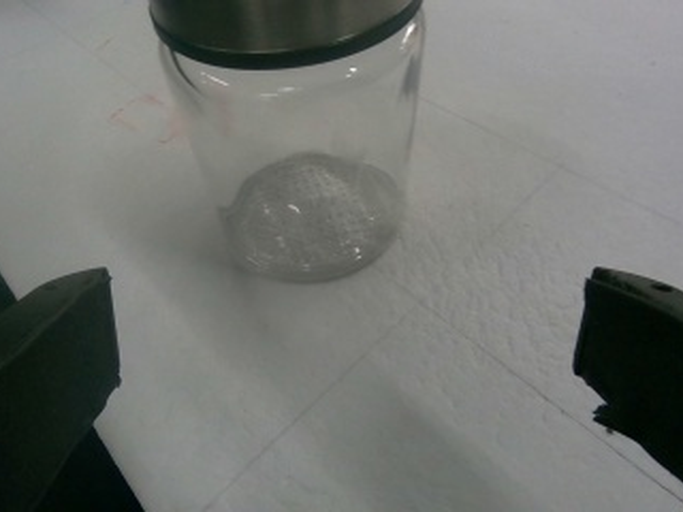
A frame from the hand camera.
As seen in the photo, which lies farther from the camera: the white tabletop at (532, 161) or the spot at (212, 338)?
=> the white tabletop at (532, 161)
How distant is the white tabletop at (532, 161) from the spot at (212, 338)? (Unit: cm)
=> 15.3 cm
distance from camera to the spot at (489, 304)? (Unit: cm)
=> 16.8 cm
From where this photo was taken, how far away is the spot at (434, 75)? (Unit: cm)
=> 24.8 cm
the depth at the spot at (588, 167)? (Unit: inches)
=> 8.0 in
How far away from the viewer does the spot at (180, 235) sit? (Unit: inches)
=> 7.5 in
